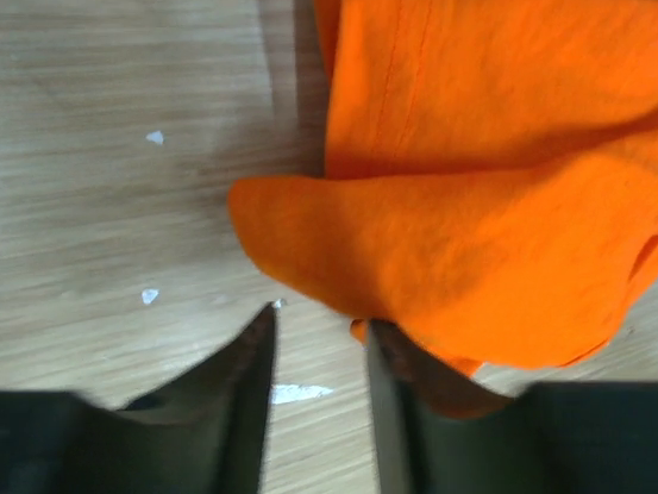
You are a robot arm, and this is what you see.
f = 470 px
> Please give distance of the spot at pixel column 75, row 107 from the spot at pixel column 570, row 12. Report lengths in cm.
About 12.4 cm.
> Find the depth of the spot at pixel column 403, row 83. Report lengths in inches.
Roughly 4.6 in from the viewpoint.
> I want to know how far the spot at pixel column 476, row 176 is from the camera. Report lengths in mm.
122 mm, roughly.
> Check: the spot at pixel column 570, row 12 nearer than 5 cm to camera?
No.
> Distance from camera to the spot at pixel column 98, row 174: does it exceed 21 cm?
No.
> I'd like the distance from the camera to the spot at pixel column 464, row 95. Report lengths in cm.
That's 12.0 cm.
